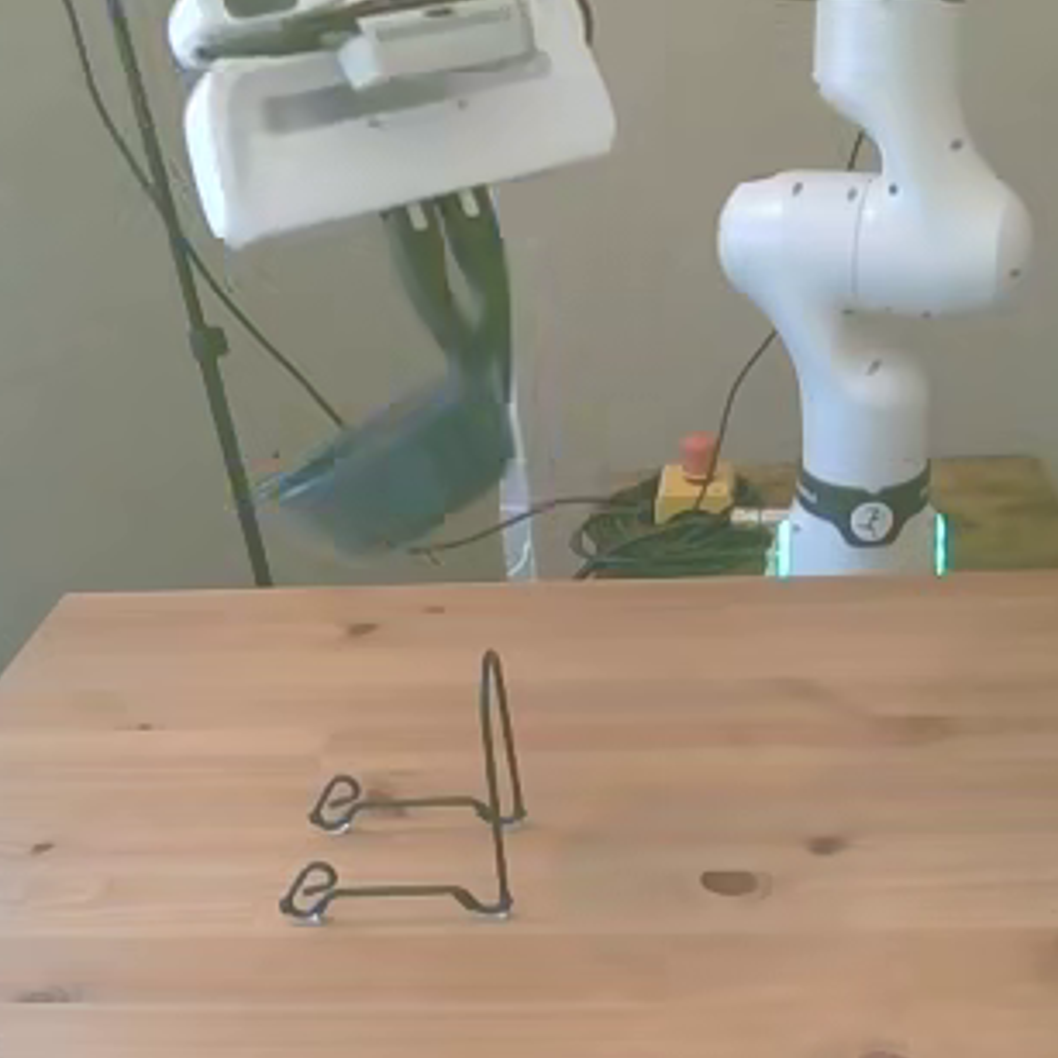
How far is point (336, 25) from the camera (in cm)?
59.0
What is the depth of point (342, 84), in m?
0.596
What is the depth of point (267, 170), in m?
0.582
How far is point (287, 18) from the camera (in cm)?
57.1
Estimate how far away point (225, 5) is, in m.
0.553
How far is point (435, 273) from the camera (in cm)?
63.0
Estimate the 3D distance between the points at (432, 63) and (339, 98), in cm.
4.8
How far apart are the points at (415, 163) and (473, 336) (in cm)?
8.0
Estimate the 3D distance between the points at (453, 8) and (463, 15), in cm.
0.5
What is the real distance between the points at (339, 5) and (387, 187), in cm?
7.5
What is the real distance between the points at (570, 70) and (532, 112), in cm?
2.9
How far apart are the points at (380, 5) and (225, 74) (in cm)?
7.5
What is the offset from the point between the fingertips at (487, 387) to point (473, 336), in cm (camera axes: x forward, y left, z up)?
-1.8, 0.4, 2.1
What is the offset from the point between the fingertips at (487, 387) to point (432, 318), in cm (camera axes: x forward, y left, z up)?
-1.6, 2.4, 2.9
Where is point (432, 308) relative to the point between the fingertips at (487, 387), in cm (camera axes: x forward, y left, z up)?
-2.3, 2.3, 3.2
